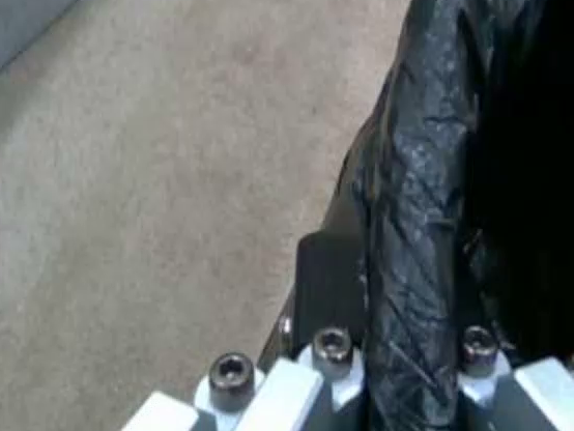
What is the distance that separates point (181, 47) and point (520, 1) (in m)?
0.546

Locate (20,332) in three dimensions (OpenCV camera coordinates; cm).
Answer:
(-23.4, 7.7, 46.1)

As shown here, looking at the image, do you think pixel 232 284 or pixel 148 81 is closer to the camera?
pixel 232 284

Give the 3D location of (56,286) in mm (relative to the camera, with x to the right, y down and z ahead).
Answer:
(-211, 49, 481)

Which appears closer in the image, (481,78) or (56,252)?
(481,78)

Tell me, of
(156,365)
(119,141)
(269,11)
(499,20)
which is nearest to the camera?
(499,20)

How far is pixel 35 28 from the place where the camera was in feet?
1.966

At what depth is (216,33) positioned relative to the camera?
2.036ft

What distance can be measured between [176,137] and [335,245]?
466 millimetres

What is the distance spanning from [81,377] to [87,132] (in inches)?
8.16

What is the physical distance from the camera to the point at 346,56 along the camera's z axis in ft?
2.003

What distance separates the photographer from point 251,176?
0.536 metres

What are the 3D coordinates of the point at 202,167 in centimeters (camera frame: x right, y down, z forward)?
(-8.7, -3.8, 54.0)

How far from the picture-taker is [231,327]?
0.467m

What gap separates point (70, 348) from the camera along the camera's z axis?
45.6 cm

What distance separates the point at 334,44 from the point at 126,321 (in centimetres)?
34.1

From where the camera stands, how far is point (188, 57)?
0.604m

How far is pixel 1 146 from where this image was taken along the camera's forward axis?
1.791ft

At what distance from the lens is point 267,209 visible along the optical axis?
519 mm

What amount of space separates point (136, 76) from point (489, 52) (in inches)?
21.29

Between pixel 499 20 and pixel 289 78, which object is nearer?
pixel 499 20

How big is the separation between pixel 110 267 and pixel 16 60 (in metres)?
0.243

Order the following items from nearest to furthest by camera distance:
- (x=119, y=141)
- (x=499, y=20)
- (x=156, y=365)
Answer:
(x=499, y=20) < (x=156, y=365) < (x=119, y=141)
